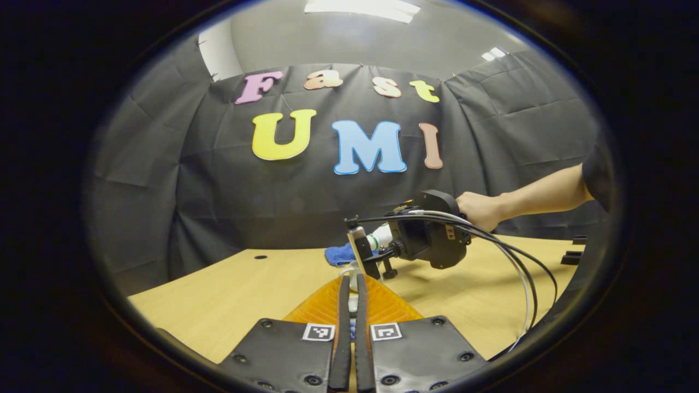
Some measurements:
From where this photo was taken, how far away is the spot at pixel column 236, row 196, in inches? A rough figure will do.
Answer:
roughly 29 inches
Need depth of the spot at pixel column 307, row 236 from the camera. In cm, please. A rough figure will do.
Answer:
roughly 79 centimeters
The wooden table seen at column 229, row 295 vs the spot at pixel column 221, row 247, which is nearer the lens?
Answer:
the wooden table seen at column 229, row 295
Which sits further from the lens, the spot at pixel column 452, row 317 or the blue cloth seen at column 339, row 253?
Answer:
the blue cloth seen at column 339, row 253
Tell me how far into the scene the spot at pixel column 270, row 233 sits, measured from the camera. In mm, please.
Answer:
roughly 767 millimeters
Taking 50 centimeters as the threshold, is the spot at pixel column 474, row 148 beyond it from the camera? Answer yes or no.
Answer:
yes
